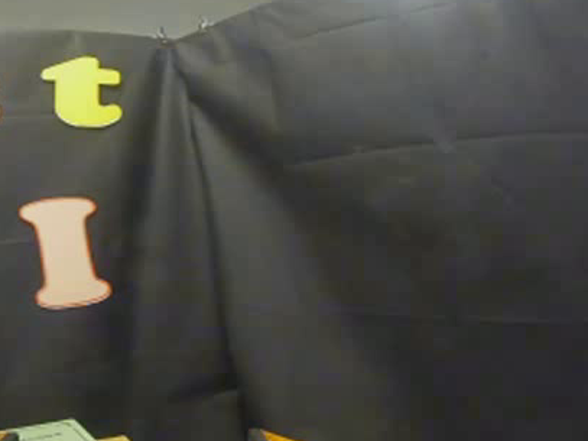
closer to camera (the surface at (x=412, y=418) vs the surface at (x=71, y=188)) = the surface at (x=412, y=418)
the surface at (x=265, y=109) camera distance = 93.7 centimetres
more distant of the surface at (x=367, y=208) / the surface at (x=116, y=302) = the surface at (x=116, y=302)
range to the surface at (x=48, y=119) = 92.2 centimetres
